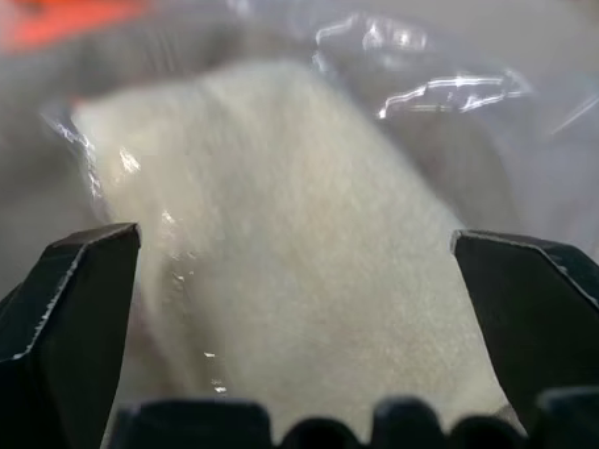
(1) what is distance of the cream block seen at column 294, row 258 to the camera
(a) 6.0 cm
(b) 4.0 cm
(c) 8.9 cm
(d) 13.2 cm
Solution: d
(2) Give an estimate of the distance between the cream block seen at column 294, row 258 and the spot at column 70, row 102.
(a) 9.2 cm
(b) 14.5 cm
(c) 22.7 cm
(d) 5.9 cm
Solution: a
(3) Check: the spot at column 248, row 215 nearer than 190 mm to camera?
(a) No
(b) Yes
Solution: b
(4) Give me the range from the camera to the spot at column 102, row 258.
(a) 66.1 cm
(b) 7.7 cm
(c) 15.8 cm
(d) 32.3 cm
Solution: b
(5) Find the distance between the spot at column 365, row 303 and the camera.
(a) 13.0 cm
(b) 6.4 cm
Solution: a
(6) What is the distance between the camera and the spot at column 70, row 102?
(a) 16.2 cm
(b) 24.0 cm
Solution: a
